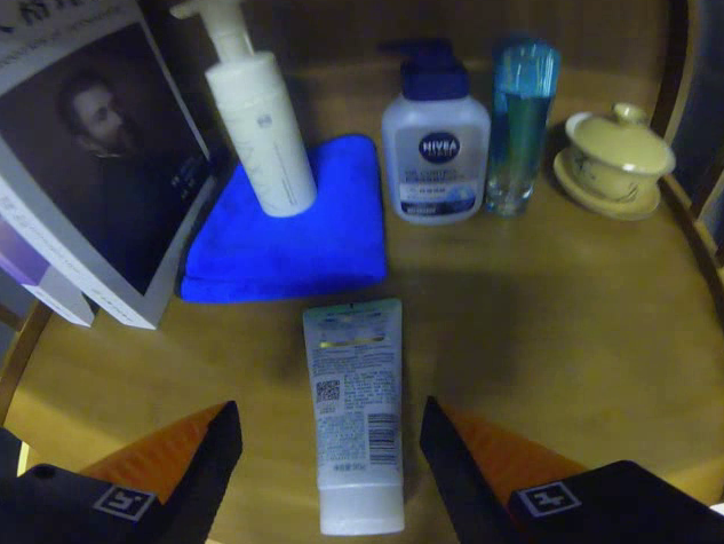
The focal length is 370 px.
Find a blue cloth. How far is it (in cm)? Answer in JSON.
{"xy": [263, 258], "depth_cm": 22.8}
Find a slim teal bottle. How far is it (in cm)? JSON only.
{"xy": [527, 61], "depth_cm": 13.6}
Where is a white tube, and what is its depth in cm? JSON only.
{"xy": [355, 332], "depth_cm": 18.9}
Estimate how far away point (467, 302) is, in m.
0.21
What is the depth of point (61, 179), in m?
0.15
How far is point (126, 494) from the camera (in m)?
0.06
